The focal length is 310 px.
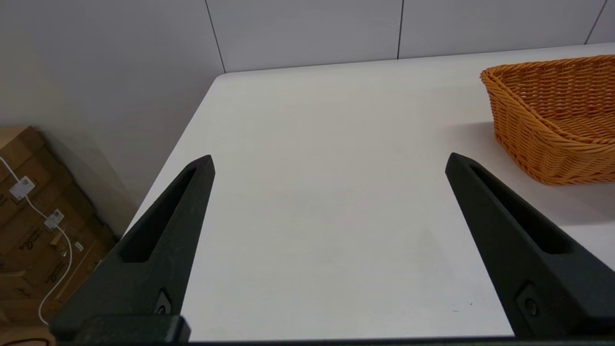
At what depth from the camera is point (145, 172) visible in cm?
85.9

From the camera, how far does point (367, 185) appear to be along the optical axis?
1.314ft

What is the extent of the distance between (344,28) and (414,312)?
58.4 cm

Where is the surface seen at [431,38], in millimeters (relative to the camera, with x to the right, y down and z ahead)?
(264, -305, 679)

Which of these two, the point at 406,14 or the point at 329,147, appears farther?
the point at 406,14

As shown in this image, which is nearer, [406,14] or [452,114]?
[452,114]

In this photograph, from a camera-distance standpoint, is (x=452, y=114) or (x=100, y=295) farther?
(x=452, y=114)

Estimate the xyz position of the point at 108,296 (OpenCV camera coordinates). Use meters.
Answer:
(-0.042, 0.025, 0.064)

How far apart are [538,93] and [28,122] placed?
1.048m

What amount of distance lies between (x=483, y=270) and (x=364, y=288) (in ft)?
0.381

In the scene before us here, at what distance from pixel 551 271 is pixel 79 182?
1057 mm

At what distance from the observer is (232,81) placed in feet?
2.229

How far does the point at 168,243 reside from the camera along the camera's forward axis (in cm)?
7.8

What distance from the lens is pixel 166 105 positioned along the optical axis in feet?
2.409

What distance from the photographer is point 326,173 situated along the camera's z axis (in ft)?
1.395

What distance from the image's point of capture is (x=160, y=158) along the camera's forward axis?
833 mm

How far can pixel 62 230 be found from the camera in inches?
26.58
